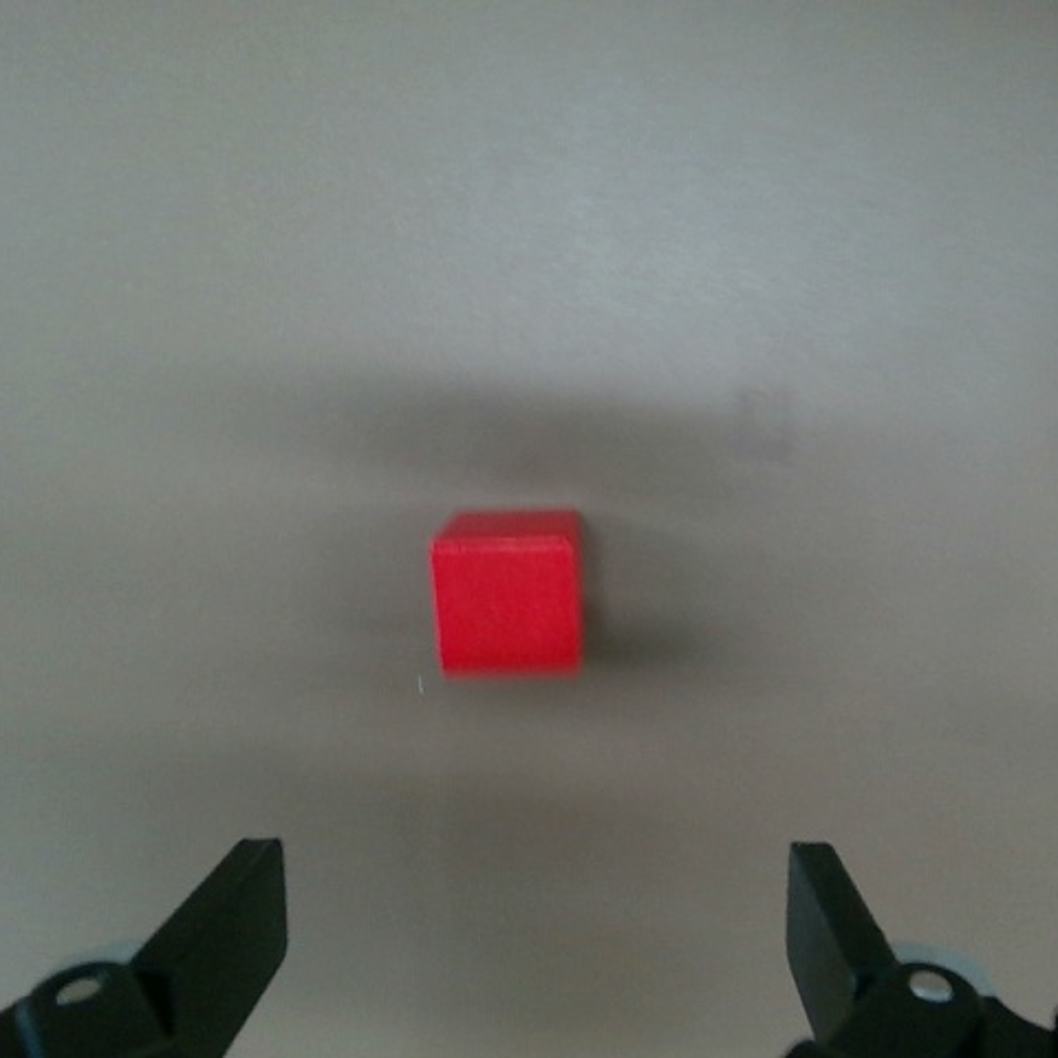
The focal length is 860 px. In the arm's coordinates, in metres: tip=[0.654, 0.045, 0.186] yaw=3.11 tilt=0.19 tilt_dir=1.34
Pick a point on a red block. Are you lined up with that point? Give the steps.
Red block: pixel (505, 567)
Spot straight below the gripper: (576, 619)
Gap right in the image ≈ -0.023 m
Gap up in the image ≈ 0.018 m
Image right, in the arm's axes = (cos(yaw), sin(yaw)) = (cos(3.11), sin(3.11)) = (-1.000, 0.032)
Image up, in the arm's axes = (-sin(yaw), cos(yaw)) = (-0.032, -1.000)
Move = gap right × image right + gap up × image up = -0.023 × (-1.000, 0.032) + 0.018 × (-0.032, -1.000) = (0.022, -0.019) m
Goal = tip + move = (0.654, 0.045) + (0.022, -0.019) = (0.676, 0.026) m
Distance to move = √(0.022² + (-0.019)²) = 0.029 m
Lined up (within 0.02 m)? 0.029 ≥ 0.02, so no
